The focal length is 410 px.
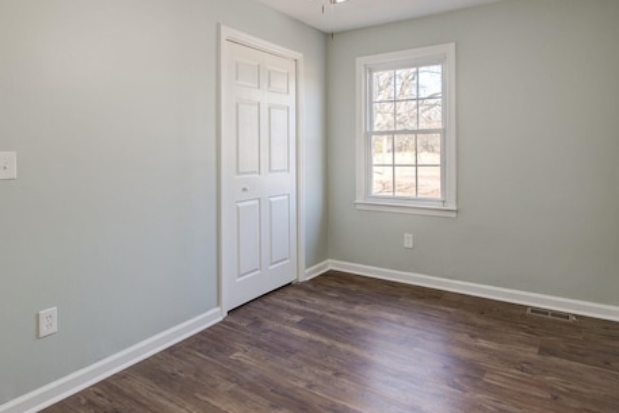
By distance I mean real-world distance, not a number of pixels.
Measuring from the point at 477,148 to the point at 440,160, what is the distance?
34 cm

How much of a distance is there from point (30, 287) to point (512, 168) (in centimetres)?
334

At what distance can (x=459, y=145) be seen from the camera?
11.7ft

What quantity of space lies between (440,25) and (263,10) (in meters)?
1.54

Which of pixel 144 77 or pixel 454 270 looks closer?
pixel 144 77

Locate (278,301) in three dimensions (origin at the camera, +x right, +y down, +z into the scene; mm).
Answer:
(-258, 770, 3480)

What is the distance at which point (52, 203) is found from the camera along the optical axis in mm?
2068

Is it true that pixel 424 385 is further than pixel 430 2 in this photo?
No

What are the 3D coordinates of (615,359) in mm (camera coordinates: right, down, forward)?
(1786, 884, 2525)

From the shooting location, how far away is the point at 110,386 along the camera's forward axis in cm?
226

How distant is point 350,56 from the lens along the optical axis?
403cm

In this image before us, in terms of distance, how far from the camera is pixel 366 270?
4151mm

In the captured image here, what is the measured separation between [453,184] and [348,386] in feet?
6.72

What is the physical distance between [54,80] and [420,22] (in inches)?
116

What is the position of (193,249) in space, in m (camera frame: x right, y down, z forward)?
(-0.80, 0.29, 2.86)

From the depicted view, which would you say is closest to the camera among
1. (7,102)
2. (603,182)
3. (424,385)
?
(7,102)

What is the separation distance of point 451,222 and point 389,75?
1.51m

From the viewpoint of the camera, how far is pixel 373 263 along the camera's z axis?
4111 millimetres

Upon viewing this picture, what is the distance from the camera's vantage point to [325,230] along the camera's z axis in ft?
14.2

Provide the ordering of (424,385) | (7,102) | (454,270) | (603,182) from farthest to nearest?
(454,270) > (603,182) > (424,385) > (7,102)

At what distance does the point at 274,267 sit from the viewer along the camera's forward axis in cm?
366

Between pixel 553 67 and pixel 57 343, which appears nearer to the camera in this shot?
pixel 57 343

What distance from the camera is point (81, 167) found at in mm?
2174
